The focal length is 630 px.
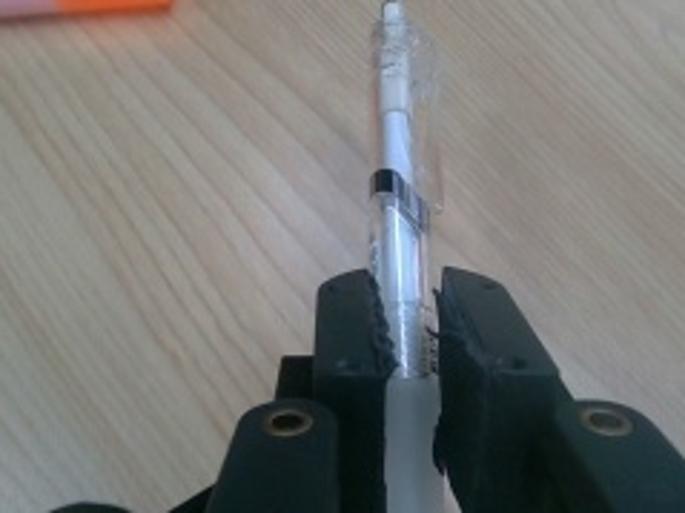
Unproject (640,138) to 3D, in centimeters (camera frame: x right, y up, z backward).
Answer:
(8.4, 3.3, -17.5)

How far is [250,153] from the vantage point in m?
0.19

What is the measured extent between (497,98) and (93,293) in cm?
12.9

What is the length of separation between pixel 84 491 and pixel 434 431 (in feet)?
0.32

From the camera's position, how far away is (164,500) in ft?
0.47

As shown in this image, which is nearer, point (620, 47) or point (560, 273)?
point (560, 273)

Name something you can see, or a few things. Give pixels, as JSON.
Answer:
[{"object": "clear pen", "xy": [399, 187]}]

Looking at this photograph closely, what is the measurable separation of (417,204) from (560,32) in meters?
0.13

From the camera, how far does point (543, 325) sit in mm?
152

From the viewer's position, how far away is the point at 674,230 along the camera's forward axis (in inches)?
6.33

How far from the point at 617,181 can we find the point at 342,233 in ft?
0.25

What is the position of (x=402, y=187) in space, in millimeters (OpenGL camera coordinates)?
(10, 11, -100)

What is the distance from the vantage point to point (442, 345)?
0.286ft

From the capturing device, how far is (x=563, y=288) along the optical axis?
156 millimetres

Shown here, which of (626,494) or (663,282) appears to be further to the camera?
(663,282)

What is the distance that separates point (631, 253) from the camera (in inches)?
6.25

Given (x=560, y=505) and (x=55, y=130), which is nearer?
(x=560, y=505)

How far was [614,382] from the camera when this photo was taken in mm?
144
